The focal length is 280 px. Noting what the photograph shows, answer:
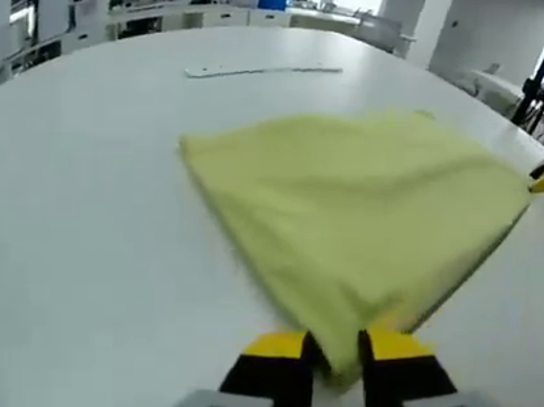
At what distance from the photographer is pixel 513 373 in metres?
0.092

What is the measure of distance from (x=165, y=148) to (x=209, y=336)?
16.9cm

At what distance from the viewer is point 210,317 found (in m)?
0.126

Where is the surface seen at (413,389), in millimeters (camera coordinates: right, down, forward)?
(39, 56, 61)

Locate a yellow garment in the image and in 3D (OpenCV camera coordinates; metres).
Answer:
(354, 215), at (0.053, 0.008, 0.173)

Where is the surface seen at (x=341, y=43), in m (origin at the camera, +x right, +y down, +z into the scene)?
(0.200, -0.529, 0.780)

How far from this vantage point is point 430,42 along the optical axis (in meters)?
3.389

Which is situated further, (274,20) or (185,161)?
(274,20)

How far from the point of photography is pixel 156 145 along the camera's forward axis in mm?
234

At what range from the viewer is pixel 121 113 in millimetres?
284

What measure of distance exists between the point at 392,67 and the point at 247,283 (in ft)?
2.362

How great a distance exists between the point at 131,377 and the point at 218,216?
0.361 ft

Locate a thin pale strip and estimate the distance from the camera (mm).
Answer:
(264, 71), 426 mm

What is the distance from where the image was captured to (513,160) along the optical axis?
1.034ft

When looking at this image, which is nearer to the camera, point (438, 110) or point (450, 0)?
point (438, 110)

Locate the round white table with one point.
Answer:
(60,259)

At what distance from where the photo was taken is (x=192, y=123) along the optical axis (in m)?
0.267

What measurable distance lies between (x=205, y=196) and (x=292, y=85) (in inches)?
10.46

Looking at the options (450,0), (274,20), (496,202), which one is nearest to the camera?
(496,202)

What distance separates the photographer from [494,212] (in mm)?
194
